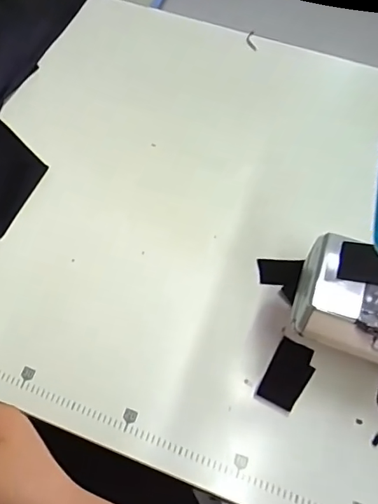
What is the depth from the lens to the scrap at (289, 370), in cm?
42.6
